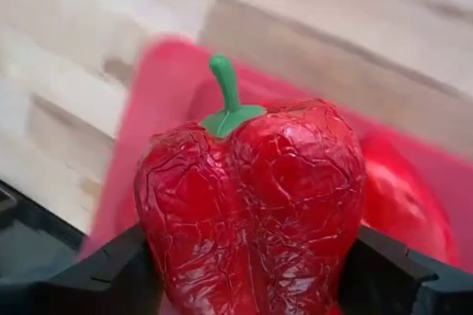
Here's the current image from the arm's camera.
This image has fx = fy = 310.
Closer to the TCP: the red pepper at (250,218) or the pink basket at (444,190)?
the red pepper
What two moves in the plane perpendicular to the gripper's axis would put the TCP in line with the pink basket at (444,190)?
right: 12.8 cm, then down: 2.2 cm
